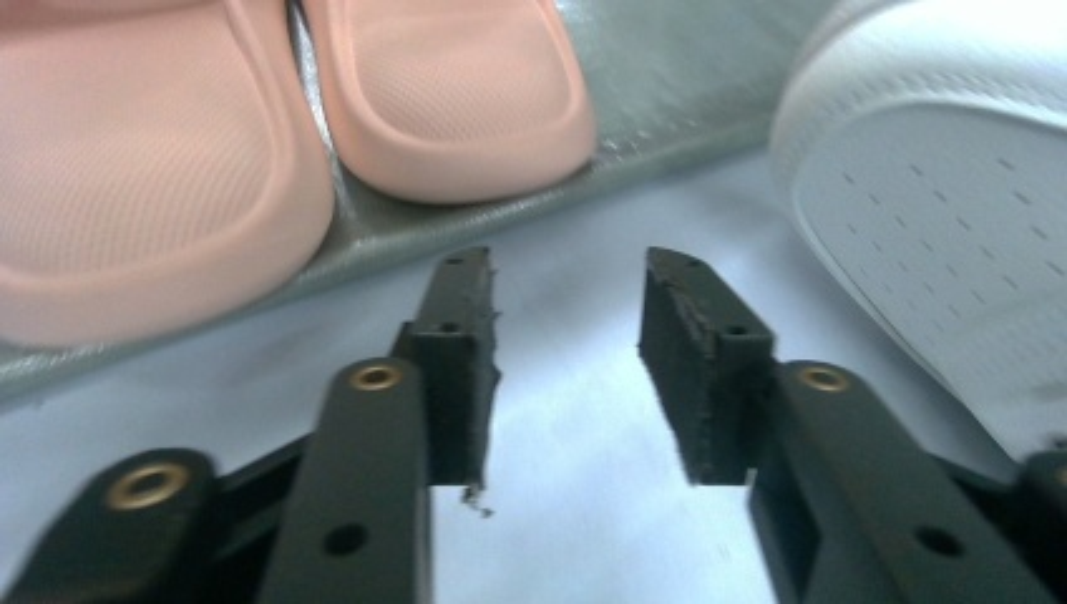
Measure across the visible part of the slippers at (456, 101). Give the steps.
Physical size ≈ 7.7 cm
Edges: (340, 101), (590, 101)
Size in the image = 590 - 340 = 250 px
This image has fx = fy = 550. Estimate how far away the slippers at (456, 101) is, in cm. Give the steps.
Depth = focal length * physical size / size in the image = 550 * 7.7 / 250 = 16.9 cm
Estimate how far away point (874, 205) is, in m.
0.127
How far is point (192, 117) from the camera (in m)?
0.143
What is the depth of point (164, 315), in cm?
12.3
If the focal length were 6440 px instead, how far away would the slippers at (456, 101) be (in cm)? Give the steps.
Depth = focal length * physical size / size in the image = 6440 * 7.7 / 250 = 198.4 cm
